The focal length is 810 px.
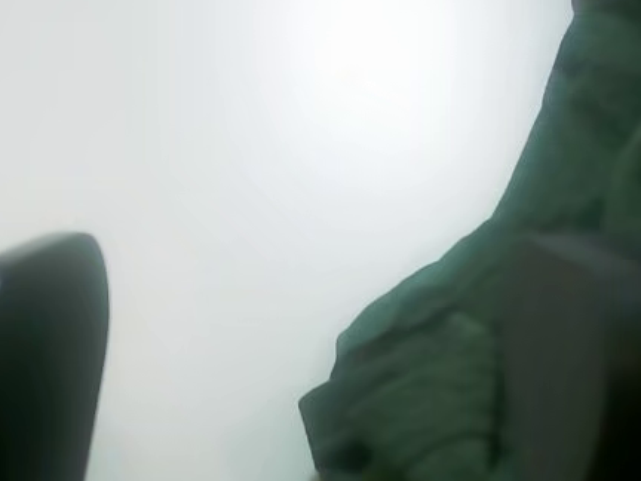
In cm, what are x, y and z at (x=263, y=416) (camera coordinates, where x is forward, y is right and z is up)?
(26.6, -1.9, -5.9)

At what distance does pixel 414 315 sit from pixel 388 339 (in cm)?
1.2

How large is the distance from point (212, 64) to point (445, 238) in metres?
0.126

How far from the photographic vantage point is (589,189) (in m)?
0.272

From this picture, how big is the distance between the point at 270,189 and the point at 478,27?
0.107 m

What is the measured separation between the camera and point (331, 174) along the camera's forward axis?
0.308 metres

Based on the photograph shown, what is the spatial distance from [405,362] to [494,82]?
125 mm

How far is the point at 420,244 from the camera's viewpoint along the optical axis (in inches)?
11.37

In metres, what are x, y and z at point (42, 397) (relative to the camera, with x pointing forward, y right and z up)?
(0.093, -0.033, -0.018)

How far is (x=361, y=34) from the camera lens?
0.339 metres

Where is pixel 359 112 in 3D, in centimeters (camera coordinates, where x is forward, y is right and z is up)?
(32.0, 1.5, 4.9)

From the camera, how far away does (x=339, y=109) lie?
32.3cm

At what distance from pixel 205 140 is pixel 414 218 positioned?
0.091 metres

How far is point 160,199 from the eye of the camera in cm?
31.5

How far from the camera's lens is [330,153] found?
0.313m

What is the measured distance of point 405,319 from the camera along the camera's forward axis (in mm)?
263

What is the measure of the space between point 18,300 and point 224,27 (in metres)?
0.279

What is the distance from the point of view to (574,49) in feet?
1.030
